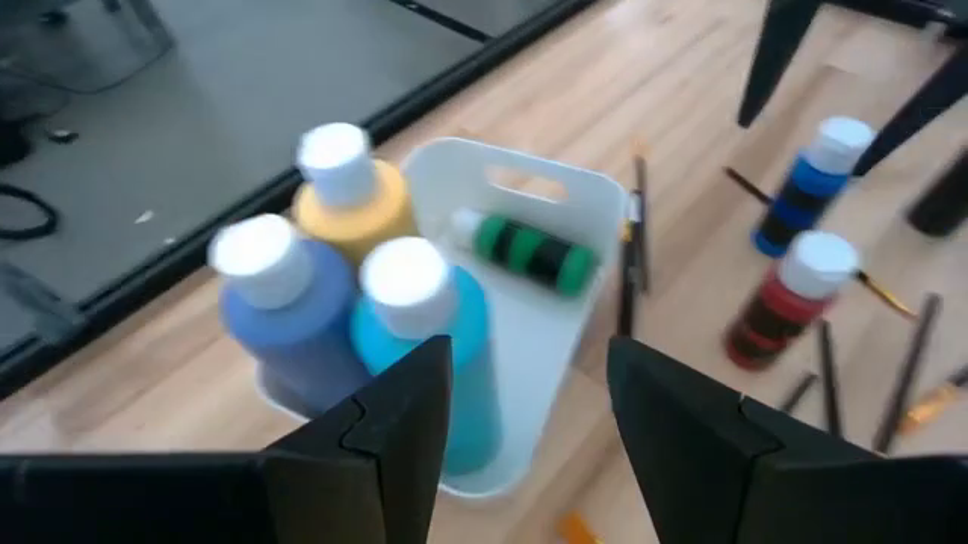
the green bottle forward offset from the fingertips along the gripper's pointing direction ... 0.21 metres.
